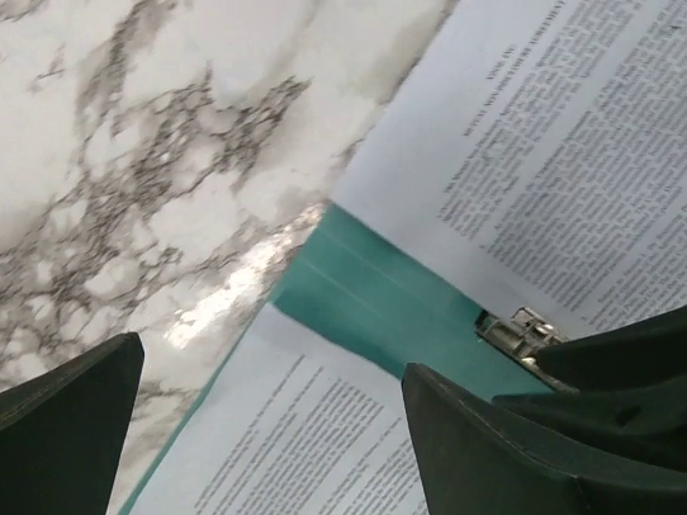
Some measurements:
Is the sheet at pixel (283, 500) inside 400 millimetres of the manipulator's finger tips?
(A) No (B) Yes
B
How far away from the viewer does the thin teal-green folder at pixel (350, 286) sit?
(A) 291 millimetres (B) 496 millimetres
A
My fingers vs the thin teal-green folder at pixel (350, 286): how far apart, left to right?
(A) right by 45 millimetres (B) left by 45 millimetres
A
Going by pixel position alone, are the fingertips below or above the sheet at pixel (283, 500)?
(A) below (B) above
B
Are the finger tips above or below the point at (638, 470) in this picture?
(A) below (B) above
B
